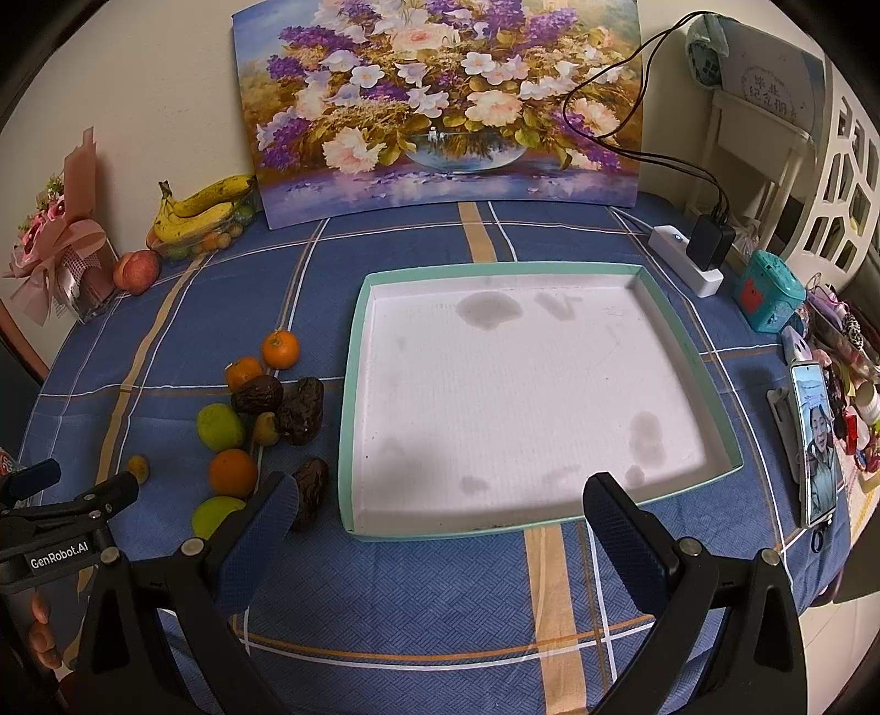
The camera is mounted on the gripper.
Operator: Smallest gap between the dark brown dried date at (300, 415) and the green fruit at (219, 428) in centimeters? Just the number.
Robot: 2.9
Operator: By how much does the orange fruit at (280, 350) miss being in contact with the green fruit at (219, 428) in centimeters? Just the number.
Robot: 5.4
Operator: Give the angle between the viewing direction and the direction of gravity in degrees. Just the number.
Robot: 38
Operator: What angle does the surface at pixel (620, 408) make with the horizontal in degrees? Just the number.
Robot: 0
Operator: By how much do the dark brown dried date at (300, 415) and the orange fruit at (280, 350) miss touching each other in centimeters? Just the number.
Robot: 3.0
